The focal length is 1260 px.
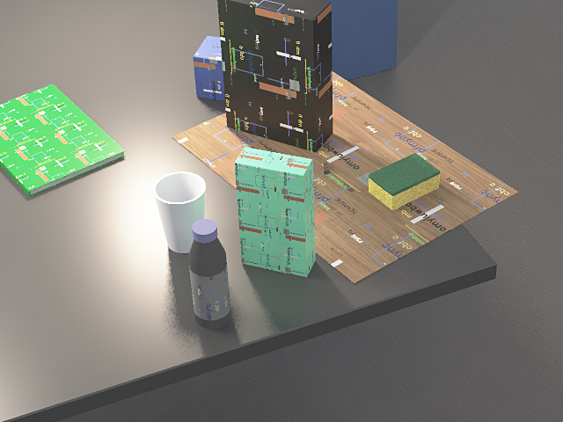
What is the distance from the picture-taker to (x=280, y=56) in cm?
179.7

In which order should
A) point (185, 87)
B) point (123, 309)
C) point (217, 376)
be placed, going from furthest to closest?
point (217, 376), point (185, 87), point (123, 309)

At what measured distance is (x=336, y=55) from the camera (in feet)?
10.56

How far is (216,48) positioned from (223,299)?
54.2cm

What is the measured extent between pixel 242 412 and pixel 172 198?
0.80 metres

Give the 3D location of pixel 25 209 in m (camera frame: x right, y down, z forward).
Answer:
(-0.364, -0.002, 1.792)

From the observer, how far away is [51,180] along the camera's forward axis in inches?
71.89

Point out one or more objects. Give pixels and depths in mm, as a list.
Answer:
- bottle [208, 276]: 1533 mm
- box [275, 211]: 1604 mm

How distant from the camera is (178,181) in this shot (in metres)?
1.70

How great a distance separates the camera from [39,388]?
1.52m

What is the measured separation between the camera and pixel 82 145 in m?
1.89

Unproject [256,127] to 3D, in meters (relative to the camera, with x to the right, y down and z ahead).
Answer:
(-0.038, -0.125, 1.901)

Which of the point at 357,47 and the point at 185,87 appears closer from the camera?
the point at 185,87

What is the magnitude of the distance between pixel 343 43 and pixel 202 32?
1.09m

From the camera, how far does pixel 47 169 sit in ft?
6.06

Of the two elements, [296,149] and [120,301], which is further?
[296,149]

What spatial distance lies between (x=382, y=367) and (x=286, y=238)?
0.91 m

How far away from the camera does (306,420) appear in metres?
2.38
